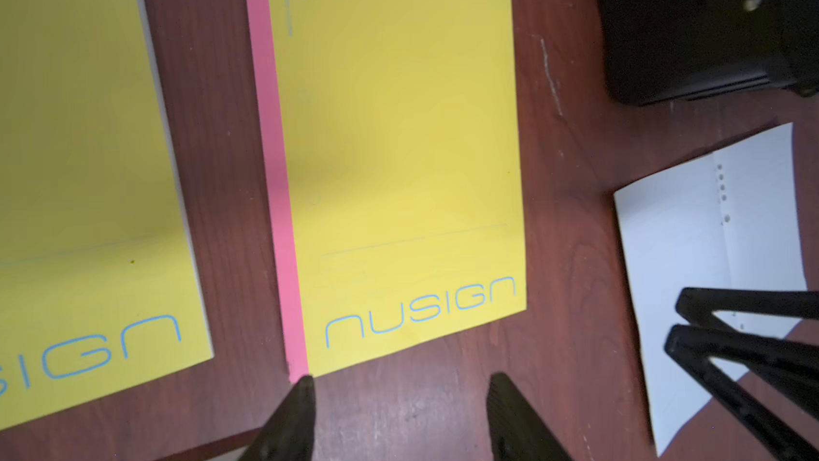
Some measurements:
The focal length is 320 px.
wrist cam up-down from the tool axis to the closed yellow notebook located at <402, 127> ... Up 37 millimetres
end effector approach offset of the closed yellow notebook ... 120 millimetres
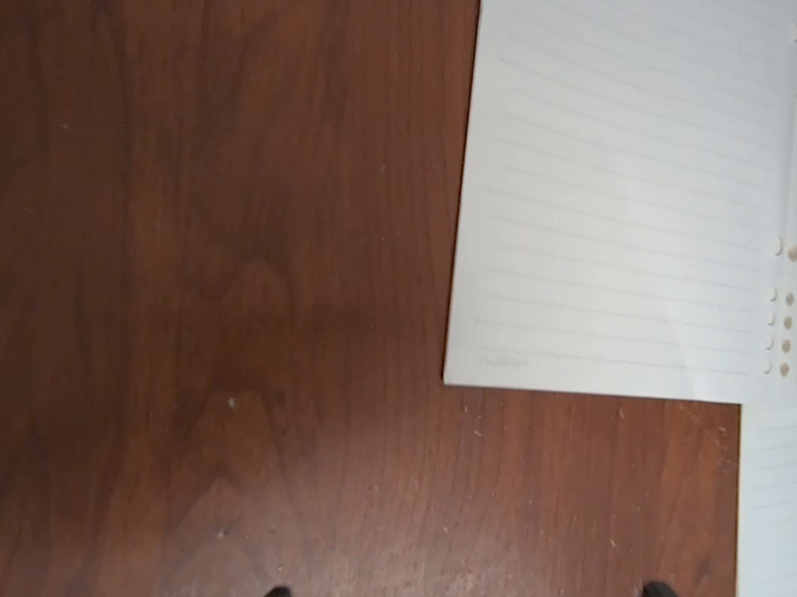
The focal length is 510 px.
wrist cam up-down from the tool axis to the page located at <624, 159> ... Up 49 millimetres
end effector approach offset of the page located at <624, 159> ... 126 millimetres
